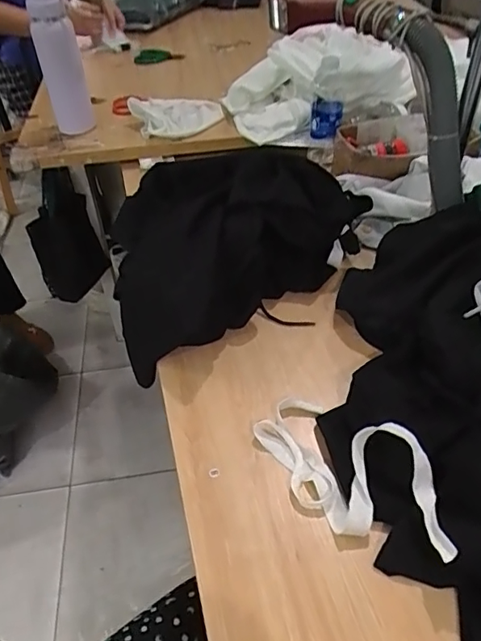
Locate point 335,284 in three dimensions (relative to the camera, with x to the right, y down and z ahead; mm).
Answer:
(144, -54, 774)

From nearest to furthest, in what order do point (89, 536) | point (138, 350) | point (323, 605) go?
1. point (323, 605)
2. point (138, 350)
3. point (89, 536)

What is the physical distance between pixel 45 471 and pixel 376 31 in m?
1.27

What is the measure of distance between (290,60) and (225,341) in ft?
2.46

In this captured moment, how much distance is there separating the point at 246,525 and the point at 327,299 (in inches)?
14.06

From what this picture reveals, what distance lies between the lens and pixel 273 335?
71.0cm

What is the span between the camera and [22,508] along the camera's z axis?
4.269 feet

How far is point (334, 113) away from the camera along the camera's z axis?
981 millimetres

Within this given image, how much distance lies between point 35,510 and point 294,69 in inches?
47.99

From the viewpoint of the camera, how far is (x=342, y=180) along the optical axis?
34.06 inches

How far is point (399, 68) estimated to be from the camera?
1048 millimetres

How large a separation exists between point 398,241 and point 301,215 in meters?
0.14

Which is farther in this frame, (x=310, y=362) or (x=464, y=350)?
(x=310, y=362)

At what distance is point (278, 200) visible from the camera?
70.1 centimetres

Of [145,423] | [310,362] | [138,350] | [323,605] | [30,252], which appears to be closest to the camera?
[323,605]

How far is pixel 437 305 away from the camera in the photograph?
625mm

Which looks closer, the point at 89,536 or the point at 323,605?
the point at 323,605

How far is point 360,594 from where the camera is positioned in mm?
467

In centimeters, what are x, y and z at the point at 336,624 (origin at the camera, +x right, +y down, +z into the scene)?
(8.4, 26.7, 45.0)

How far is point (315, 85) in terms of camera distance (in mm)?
991

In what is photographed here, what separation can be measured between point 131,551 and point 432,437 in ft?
3.01

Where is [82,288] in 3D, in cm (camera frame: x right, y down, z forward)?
(-42.5, -8.6, 137.7)

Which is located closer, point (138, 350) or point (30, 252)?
point (138, 350)
